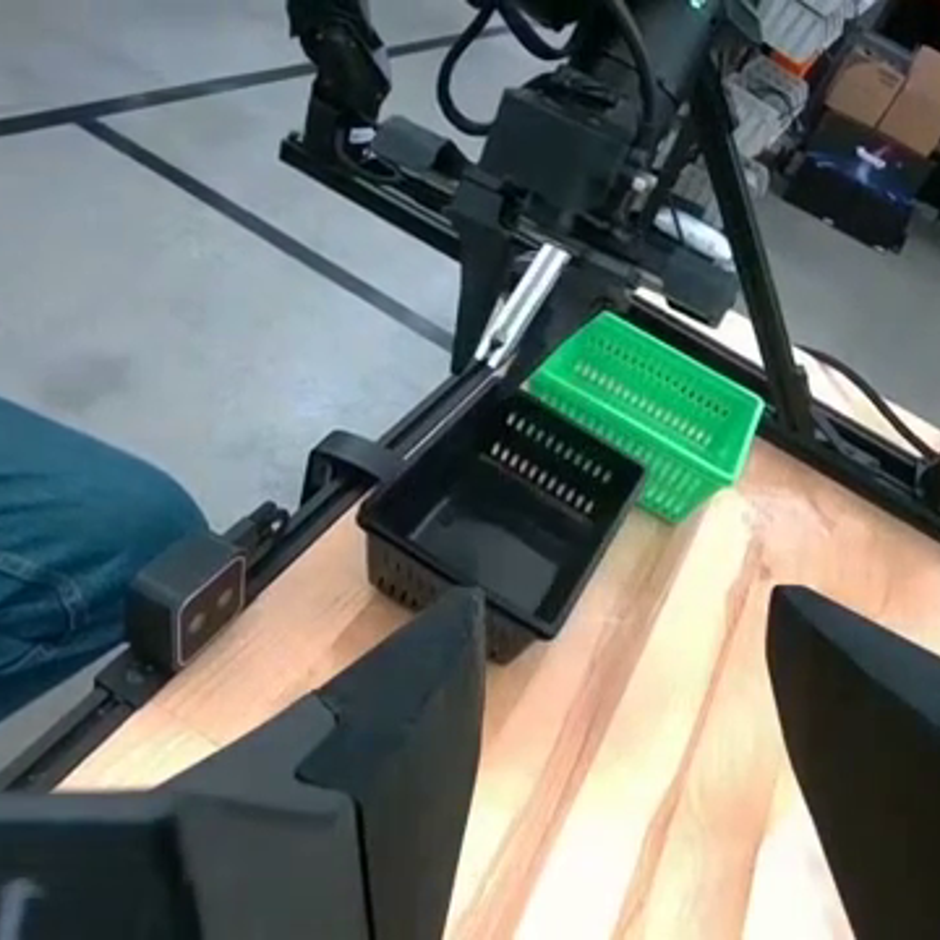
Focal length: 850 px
> From the fingertips, how far forward (along the gripper axis) is the black basket @ 497,513 in m?
0.369 metres
> Which way should the end effector shift to line up with the black basket @ 497,513, left or right?
left
